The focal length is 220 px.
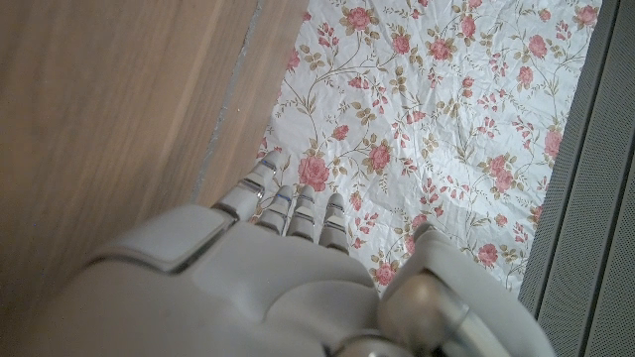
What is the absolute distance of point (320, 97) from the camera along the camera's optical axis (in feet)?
1.805

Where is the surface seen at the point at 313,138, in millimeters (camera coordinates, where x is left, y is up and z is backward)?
(21, 109, -545)

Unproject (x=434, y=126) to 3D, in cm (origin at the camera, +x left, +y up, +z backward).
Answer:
(-30.4, 14.9, -59.6)

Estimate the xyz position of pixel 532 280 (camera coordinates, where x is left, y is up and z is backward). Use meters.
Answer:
(-1.158, -0.478, -1.211)

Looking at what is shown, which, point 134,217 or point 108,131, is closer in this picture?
point 108,131

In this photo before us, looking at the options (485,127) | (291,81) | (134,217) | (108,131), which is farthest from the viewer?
(485,127)

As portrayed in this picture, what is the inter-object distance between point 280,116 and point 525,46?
0.723 metres

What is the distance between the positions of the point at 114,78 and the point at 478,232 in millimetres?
752

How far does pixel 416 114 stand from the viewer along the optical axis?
590mm

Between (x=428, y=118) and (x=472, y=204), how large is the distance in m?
0.252

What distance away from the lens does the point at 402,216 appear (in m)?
0.583

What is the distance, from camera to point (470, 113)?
1.993ft

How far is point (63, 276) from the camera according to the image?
12.7 centimetres

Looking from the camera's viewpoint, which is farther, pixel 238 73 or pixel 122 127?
pixel 238 73

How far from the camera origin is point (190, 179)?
23.7cm

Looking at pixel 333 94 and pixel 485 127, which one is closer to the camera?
pixel 333 94

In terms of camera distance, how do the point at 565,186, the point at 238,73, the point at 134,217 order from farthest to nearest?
the point at 565,186
the point at 238,73
the point at 134,217

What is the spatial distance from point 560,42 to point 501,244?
22.76 inches

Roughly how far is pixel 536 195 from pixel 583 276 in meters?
0.804

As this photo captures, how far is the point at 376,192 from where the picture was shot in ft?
1.883

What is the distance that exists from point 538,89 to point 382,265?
65.3cm

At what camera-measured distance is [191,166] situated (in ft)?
0.761

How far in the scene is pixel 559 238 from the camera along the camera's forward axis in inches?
45.98
